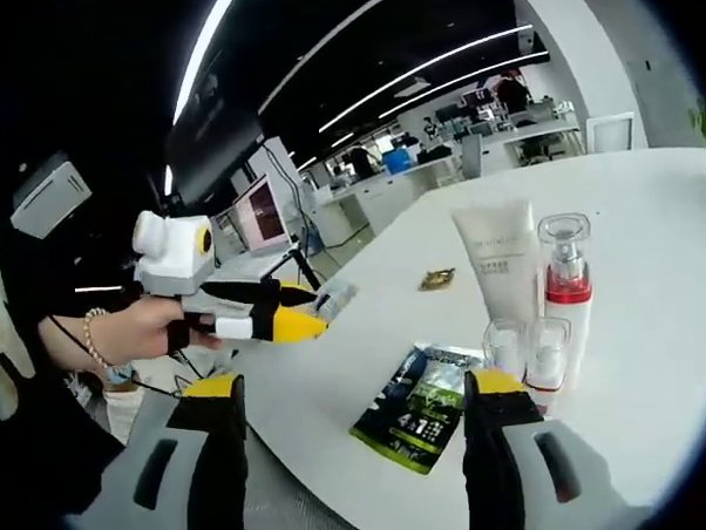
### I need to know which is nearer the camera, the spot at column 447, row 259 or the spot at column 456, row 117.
the spot at column 447, row 259

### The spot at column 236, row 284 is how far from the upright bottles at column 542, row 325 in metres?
around 0.28 metres

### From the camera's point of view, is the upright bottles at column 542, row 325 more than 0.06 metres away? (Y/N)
Y

